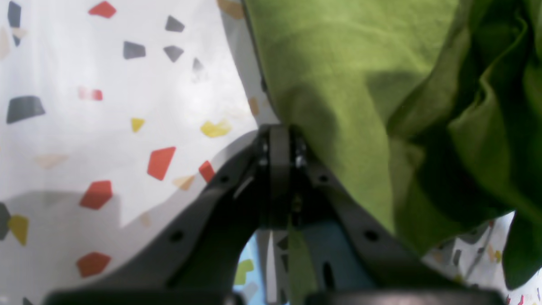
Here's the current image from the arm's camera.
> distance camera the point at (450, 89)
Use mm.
154
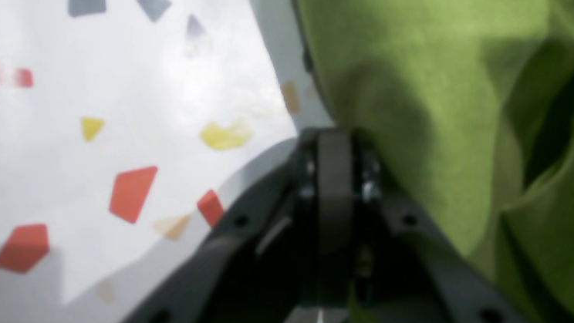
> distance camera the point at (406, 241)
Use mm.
78
